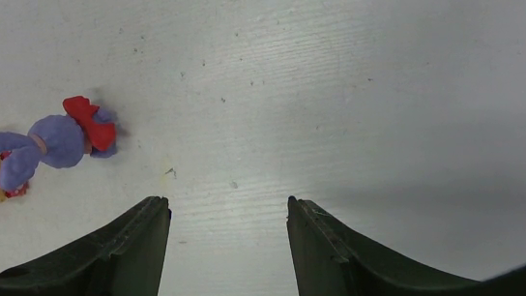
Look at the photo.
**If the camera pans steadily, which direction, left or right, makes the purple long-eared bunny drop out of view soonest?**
right

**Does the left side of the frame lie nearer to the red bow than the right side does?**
yes

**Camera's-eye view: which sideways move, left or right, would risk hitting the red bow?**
left

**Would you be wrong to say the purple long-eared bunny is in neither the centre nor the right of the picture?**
no

